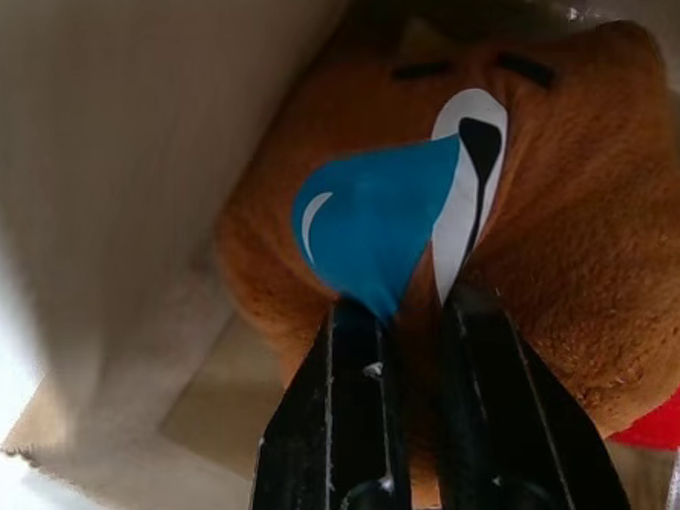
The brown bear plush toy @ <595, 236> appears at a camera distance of 0.101 metres.
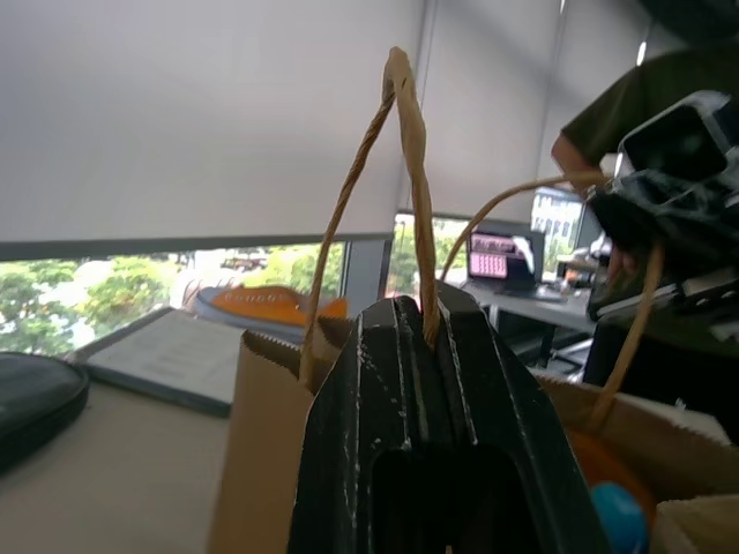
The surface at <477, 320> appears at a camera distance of 0.073 metres.
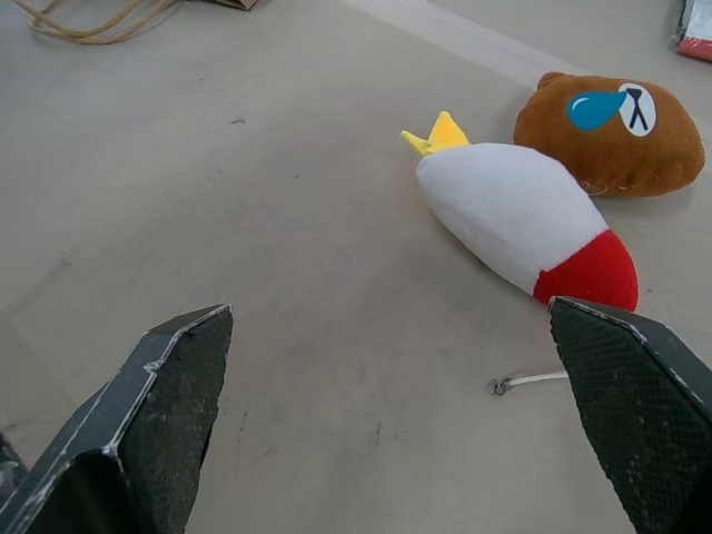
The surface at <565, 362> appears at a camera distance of 0.097 metres.
